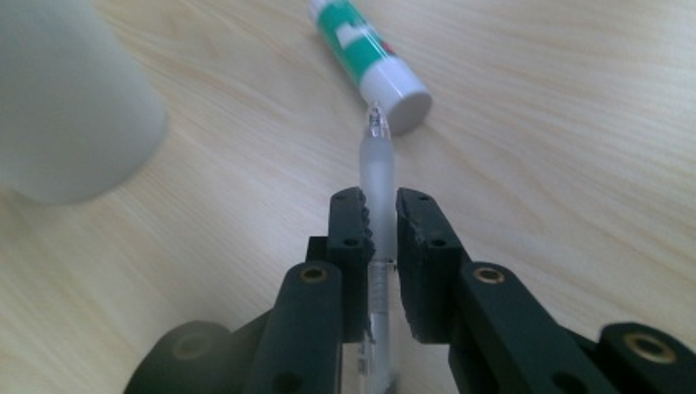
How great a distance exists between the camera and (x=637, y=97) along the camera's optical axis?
173mm

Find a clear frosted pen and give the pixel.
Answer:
[375, 169]

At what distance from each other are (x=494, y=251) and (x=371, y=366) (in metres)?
0.082

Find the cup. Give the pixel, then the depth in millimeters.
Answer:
(66, 99), 136 millimeters

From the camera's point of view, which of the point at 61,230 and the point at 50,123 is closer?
the point at 50,123

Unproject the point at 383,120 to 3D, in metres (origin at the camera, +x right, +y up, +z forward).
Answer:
(0.013, 0.027, 0.125)

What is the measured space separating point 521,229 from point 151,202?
16.5 centimetres

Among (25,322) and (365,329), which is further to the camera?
(25,322)

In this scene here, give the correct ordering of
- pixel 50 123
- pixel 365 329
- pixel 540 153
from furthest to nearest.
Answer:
1. pixel 540 153
2. pixel 50 123
3. pixel 365 329

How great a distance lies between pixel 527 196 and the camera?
0.500 feet

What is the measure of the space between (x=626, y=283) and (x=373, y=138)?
109 mm

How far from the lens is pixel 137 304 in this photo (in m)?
0.144

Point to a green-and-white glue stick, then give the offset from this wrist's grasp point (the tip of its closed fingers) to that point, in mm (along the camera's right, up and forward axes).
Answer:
(370, 56), offset (2, 72, 55)

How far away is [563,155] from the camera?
0.527 feet

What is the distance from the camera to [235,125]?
0.187 metres

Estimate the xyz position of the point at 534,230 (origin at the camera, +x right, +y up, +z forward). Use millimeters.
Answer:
(76, -14, 144)

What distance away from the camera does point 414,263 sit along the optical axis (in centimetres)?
8.1

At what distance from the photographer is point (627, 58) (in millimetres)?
186

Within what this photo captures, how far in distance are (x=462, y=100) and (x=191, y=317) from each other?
0.159 metres

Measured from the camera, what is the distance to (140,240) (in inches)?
6.24
